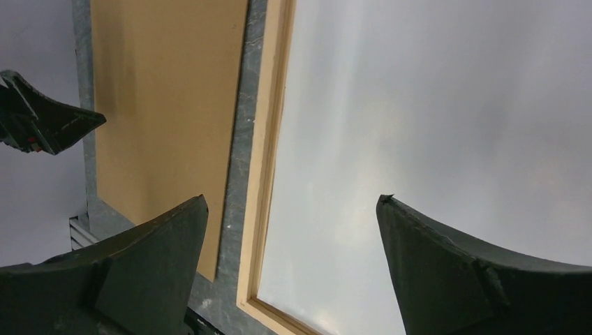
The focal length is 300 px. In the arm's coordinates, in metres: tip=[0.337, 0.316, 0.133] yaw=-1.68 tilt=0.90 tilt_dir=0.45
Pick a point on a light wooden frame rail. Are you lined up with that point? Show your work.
Light wooden frame rail: at (278, 321)
Going straight down, the gripper lands at: (373, 169)
Gap right in the picture ~ -0.092 m
Gap up in the picture ~ -0.171 m
Picture right, in the arm's axes = (cos(yaw), sin(yaw)) = (cos(-1.68), sin(-1.68)) = (-0.109, -0.994)
Picture up, in the arm's axes = (-sin(yaw), cos(yaw)) = (0.994, -0.109)
Move = gap right * picture right + gap up * picture up = -0.092 * (-0.109, -0.994) + (-0.171) * (0.994, -0.109) = (-0.160, 0.110) m
Goal = tip + move = (0.337, 0.316) + (-0.160, 0.110) = (0.177, 0.426) m
Distance to move = sqrt((-0.160)**2 + 0.110**2) = 0.194 m
Lined up (within 0.02 m)? 0.194 >= 0.02, so no
